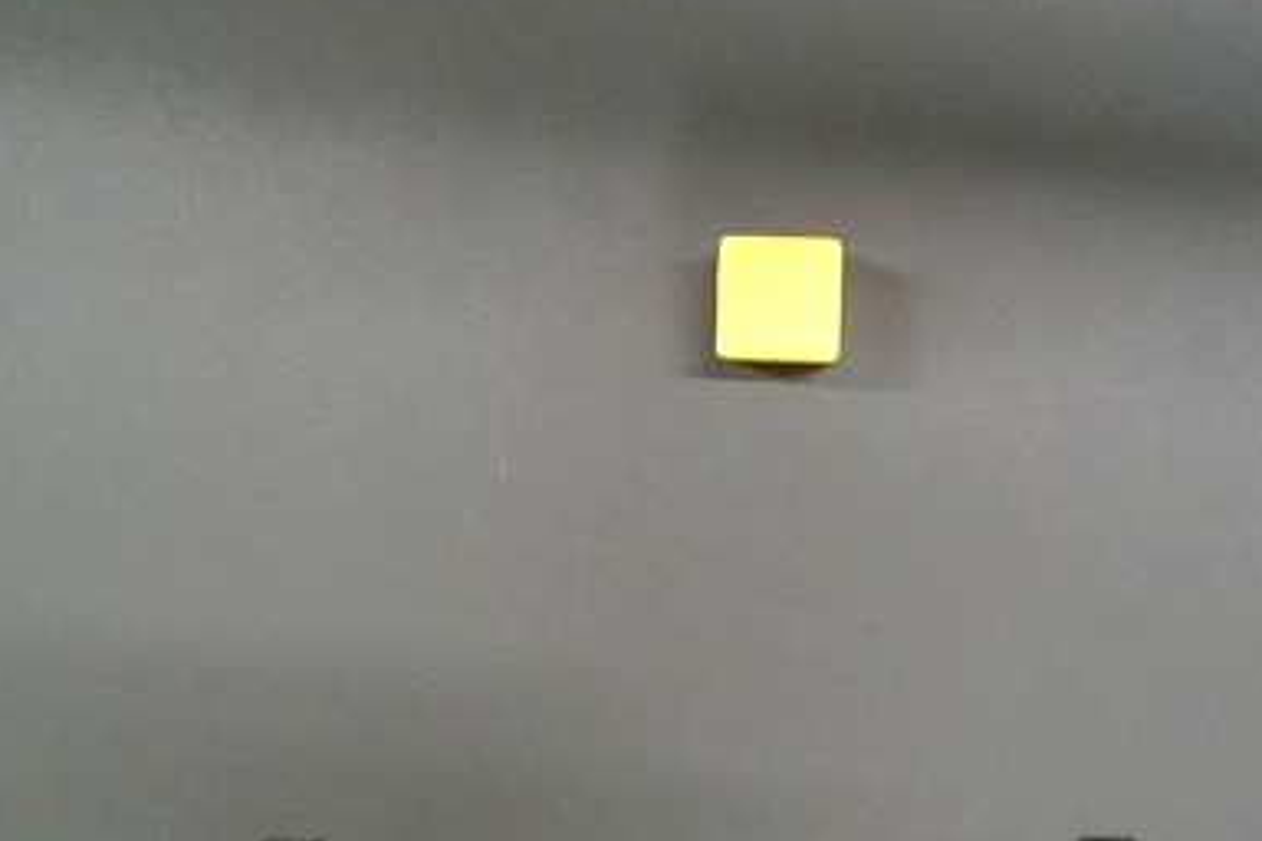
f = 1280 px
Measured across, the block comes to 55 mm.
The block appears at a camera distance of 521 mm.
